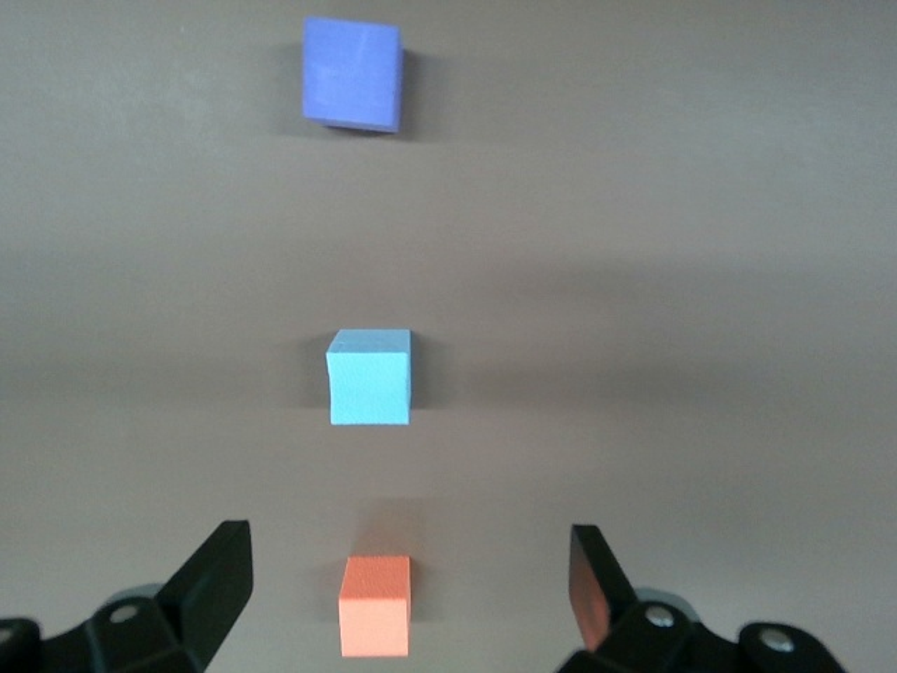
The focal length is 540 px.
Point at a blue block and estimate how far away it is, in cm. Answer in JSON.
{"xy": [370, 376], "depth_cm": 38.5}
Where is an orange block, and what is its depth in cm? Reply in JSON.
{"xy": [374, 604], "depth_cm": 47.8}
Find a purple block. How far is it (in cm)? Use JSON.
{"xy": [353, 73], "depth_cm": 35.3}
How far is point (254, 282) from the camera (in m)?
0.45
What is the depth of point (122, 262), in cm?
44.0
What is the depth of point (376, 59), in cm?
35.1
